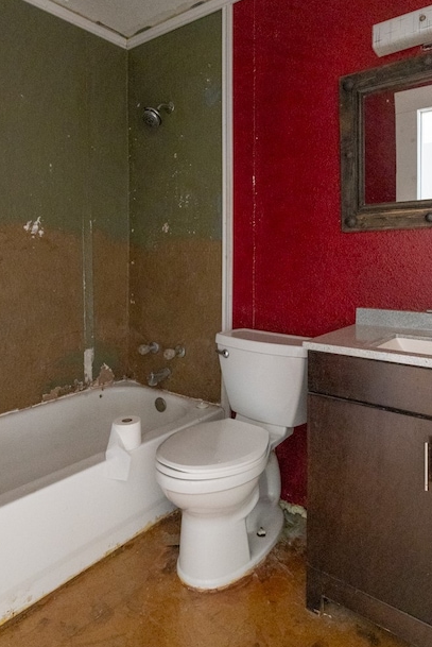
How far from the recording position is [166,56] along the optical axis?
2.18 metres

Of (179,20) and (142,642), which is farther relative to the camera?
(179,20)

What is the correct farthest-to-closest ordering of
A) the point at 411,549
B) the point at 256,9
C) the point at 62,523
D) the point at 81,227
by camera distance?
the point at 81,227
the point at 256,9
the point at 62,523
the point at 411,549

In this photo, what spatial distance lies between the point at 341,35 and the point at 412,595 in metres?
1.86

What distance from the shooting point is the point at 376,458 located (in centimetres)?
129

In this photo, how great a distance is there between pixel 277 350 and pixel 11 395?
125 cm

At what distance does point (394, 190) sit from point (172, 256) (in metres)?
1.12

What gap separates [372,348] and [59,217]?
159 centimetres

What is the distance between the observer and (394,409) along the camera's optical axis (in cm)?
124

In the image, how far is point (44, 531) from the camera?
4.89 ft

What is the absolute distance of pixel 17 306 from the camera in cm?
202

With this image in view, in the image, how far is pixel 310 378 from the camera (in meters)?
1.39

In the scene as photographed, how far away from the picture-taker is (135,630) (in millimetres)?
1439

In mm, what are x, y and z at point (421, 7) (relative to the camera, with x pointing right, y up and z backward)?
(712, 1092, -1457)

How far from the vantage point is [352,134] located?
65.1 inches

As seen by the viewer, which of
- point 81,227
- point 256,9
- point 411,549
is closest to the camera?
point 411,549

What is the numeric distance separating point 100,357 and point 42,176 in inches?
38.3

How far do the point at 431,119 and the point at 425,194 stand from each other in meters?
0.26

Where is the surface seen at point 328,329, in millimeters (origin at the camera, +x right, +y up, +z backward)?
(451, -14, -1843)

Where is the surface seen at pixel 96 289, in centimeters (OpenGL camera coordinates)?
(-64, 19, -236)

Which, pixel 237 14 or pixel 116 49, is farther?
pixel 116 49

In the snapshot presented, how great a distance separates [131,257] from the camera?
98.0 inches
